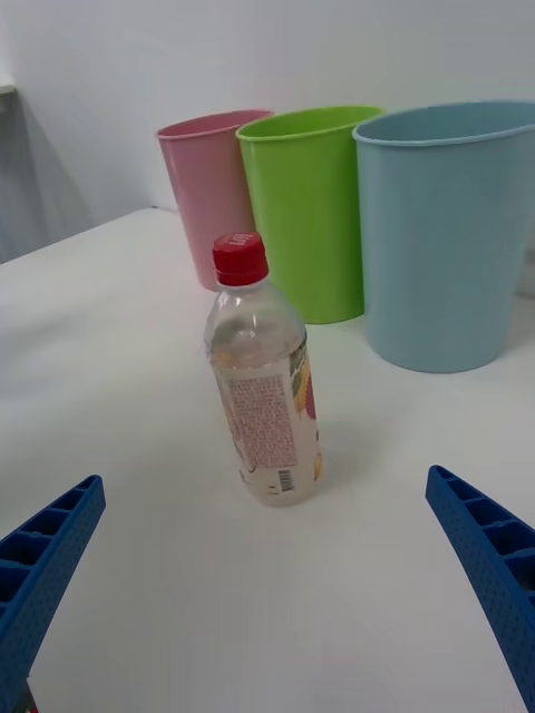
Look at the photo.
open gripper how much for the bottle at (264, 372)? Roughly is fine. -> Around 6 cm
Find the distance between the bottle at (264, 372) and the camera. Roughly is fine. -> Around 27 cm
